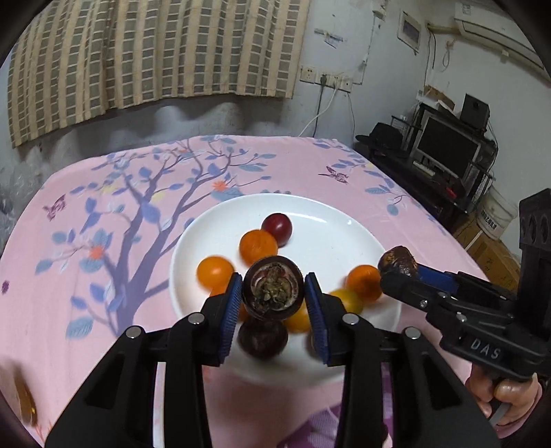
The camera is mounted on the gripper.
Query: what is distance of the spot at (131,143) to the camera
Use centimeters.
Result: approximately 75.0 centimeters
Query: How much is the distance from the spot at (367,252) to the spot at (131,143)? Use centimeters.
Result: approximately 99.8 centimeters
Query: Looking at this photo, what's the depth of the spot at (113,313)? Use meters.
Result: approximately 0.165 meters
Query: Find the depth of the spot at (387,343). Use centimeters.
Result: approximately 6.4 centimeters
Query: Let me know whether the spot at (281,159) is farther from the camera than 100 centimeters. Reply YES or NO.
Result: NO
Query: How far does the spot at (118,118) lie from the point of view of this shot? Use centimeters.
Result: approximately 65.0 centimeters
